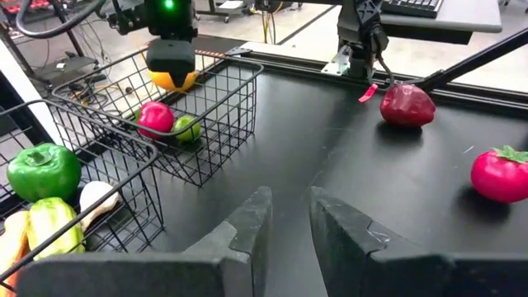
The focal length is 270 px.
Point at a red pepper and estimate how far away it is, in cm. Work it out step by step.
Pixel: (407, 107)
Endpoints: (407, 85), (407, 126)
Apparent size = 126 - 85 = 41 px
Actual size ≈ 7.2 cm
Distance = focal length × actual size / apparent size = 270 × 7.2 / 41 = 47.4 cm
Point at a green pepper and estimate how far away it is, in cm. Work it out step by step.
Pixel: (44, 167)
Endpoints: (42, 144), (45, 197)
Apparent size = √((45 - 42)² + (197 - 144)²) = 53 px
Actual size ≈ 7.6 cm
Distance = focal length × actual size / apparent size = 270 × 7.6 / 53 = 38.7 cm
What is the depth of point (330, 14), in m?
3.953
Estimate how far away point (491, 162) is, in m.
0.337
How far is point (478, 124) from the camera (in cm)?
48.5
